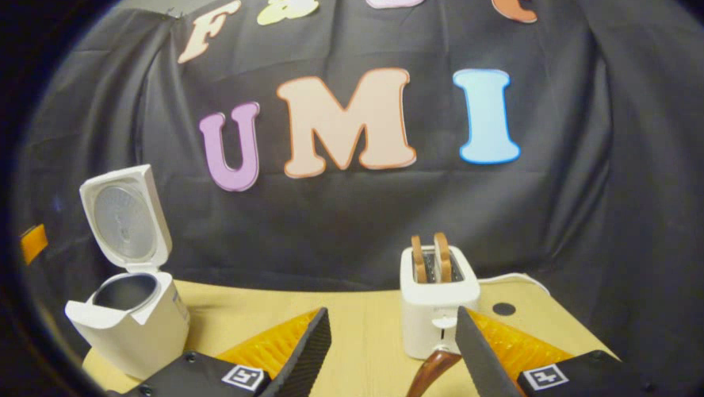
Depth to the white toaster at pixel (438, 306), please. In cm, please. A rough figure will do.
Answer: approximately 32 cm
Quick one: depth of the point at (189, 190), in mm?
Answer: approximately 808 mm
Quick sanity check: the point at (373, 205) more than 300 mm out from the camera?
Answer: yes
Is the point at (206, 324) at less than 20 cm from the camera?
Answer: no
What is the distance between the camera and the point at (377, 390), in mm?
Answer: approximately 301 mm
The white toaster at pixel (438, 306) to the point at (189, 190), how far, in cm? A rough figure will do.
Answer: approximately 90 cm
